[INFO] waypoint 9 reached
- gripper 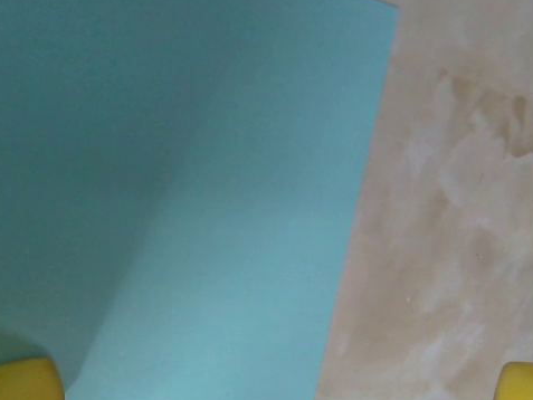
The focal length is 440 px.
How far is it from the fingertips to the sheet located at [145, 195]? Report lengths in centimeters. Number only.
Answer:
4.8
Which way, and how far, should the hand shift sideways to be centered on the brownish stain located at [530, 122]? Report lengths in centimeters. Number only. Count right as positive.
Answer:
9.6
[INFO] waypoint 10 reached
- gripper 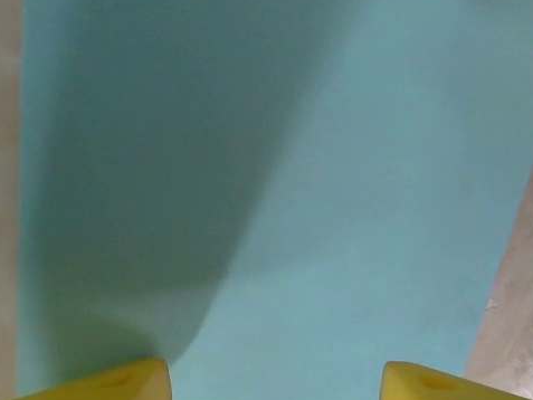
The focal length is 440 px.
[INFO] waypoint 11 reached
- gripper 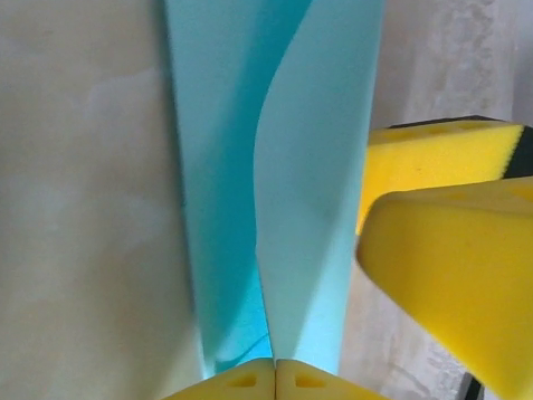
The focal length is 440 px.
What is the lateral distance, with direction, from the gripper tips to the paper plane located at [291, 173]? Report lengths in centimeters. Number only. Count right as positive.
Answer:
0.3
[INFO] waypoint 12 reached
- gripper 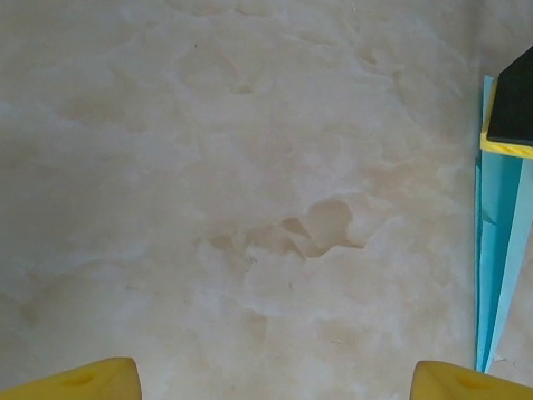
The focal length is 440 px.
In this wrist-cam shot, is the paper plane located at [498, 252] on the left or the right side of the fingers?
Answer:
right
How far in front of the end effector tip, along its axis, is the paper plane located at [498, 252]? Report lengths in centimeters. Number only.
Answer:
15.7
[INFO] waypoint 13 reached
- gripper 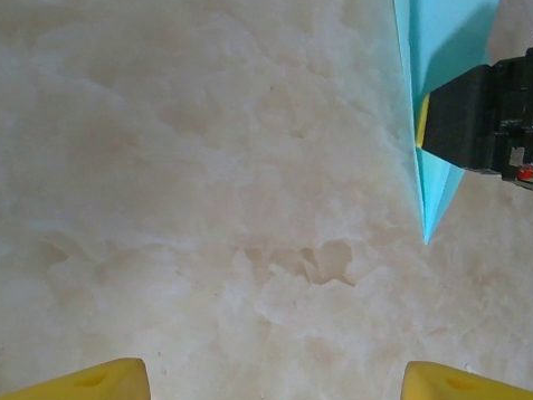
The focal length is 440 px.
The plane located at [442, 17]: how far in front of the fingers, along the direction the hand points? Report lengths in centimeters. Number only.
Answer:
27.0
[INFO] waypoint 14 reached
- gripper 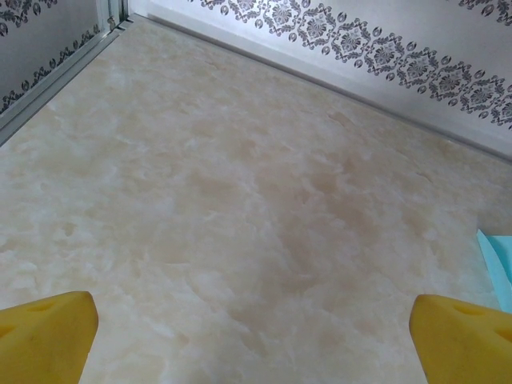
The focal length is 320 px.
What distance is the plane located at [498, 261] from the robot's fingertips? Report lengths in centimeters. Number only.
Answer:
41.5
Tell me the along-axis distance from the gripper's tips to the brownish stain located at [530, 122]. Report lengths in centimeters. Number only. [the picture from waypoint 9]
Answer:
9.5
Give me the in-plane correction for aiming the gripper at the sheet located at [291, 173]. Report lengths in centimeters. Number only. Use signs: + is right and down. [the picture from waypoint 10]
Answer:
(0.3, -3.7)
